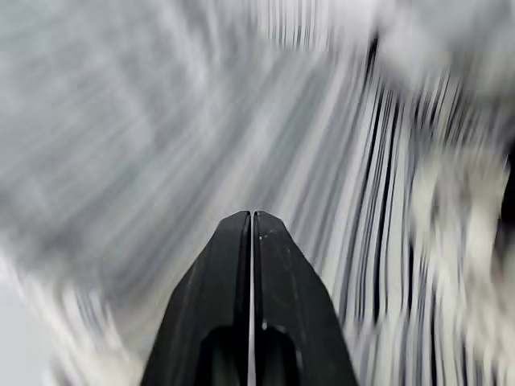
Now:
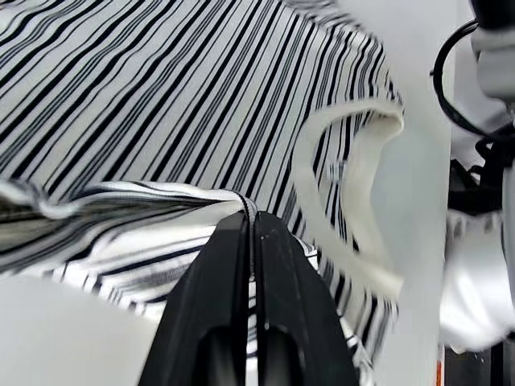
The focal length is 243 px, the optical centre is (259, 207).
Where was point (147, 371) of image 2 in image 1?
on the gripper
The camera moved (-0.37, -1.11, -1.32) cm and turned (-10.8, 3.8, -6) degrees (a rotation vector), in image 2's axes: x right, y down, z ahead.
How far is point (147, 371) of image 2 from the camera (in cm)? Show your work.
In image 1: it moves with the camera, so can't triangulate
Depth by eye ≈ 4.9 cm
